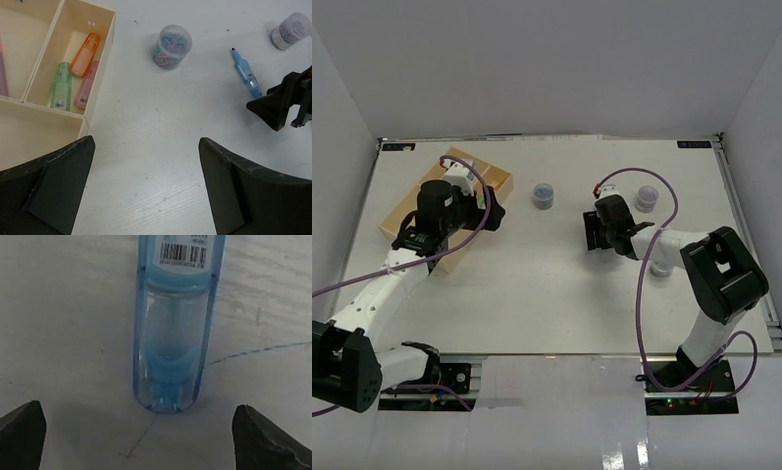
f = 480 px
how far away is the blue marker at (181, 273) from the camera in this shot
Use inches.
about 5.4 inches
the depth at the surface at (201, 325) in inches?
about 5.6 inches
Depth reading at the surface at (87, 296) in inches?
about 6.0 inches
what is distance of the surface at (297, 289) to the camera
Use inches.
about 6.0 inches
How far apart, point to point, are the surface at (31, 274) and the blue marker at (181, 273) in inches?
about 1.9 inches
